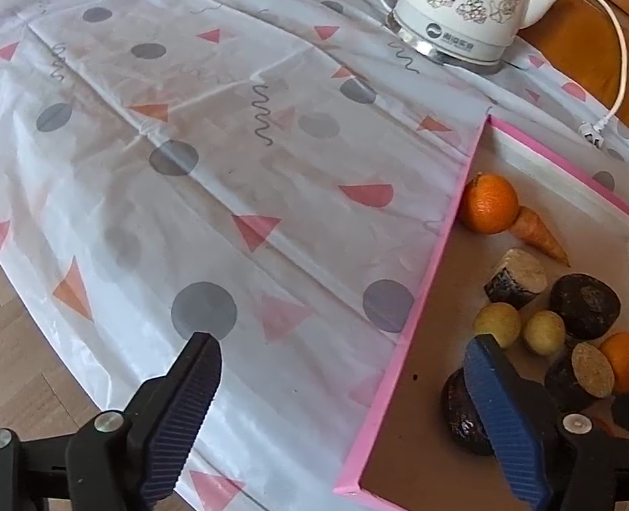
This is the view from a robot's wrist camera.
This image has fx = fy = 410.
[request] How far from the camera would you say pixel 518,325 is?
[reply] Roughly 19.8 cm.
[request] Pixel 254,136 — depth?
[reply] Roughly 26.5 cm.
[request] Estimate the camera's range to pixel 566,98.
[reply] Roughly 44.8 cm.
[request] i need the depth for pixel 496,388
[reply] Roughly 9.2 cm.
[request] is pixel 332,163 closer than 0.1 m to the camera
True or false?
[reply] False.
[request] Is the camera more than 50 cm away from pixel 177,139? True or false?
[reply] False.
